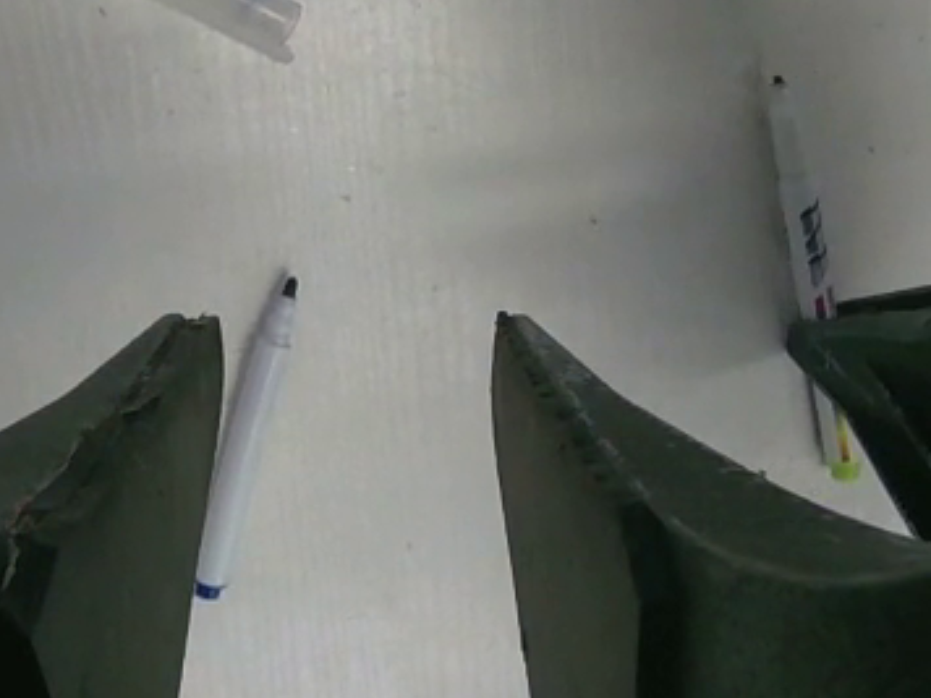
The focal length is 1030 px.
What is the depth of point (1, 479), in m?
0.085
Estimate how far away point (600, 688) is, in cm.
8.1
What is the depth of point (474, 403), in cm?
28.5
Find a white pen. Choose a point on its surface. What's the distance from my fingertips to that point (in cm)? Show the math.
Where the fingertips would meet: at (352, 336), depth ≈ 14.9 cm
White pen: at (265, 364), depth ≈ 26.3 cm
Ahead = object depth - fingertip depth = 26.3 - 14.9 = 11.4 cm
Right of the fingertips ≈ -2.2 cm
Down from the fingertips ≈ 2.1 cm
Total distance = sqrt(ahead^2 + right^2 + down^2) = sqrt(11.4^2 + (-2.2)^2 + 2.1^2) = 11.8 cm
